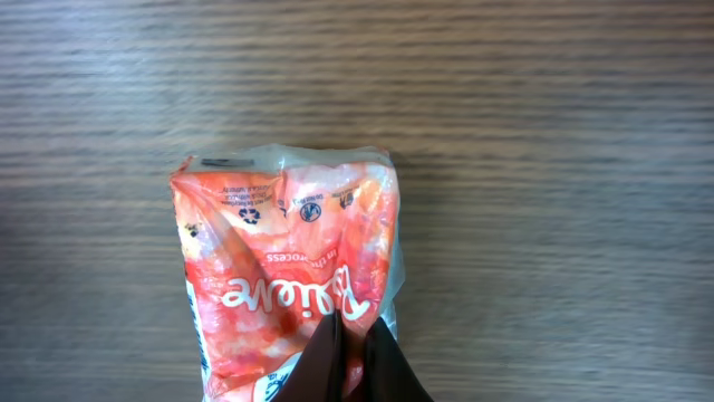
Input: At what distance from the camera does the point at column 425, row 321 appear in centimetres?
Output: About 11.0 cm
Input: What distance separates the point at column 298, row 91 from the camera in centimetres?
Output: About 9.7 cm
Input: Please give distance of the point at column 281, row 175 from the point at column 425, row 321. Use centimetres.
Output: About 6.4 cm
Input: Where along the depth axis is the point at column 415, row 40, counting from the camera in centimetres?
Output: About 9.2 cm
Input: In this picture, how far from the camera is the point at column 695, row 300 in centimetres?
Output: About 10.4 cm
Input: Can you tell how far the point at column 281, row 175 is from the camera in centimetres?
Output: About 8.1 cm
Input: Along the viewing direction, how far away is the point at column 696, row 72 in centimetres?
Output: About 9.0 cm
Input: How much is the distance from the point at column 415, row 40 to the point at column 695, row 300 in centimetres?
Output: About 11.0 cm
